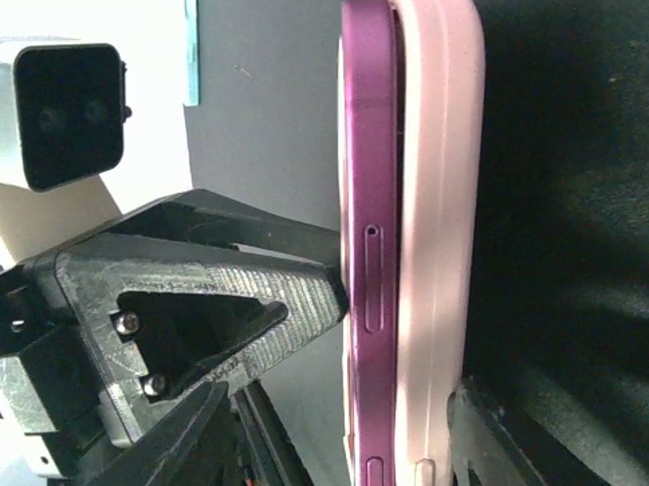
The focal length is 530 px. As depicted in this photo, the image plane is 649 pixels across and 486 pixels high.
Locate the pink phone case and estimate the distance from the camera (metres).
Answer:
[435,237], 0.085 metres

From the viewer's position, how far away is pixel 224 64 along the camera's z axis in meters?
0.34

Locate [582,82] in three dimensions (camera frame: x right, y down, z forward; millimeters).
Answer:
(41, -25, 81)

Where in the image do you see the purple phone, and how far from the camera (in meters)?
(368, 237), 0.090 meters

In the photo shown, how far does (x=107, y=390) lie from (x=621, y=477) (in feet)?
0.44

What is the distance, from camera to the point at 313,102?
195 millimetres

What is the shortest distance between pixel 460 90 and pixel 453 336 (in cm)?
4.2

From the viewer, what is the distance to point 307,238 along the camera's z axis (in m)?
0.17

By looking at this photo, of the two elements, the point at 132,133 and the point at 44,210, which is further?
the point at 132,133

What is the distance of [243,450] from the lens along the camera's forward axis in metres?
0.41

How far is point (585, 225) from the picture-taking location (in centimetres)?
8.5

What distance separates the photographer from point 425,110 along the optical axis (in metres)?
0.08

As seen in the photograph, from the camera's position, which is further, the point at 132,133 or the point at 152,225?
the point at 132,133

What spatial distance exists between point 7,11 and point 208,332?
563 millimetres

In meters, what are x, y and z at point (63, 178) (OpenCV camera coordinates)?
(-0.080, -0.020, 0.160)

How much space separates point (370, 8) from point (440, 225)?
0.04 metres

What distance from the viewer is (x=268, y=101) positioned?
25.2cm

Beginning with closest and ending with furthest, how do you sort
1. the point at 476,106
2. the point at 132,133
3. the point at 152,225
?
1. the point at 476,106
2. the point at 152,225
3. the point at 132,133

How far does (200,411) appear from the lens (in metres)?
0.08
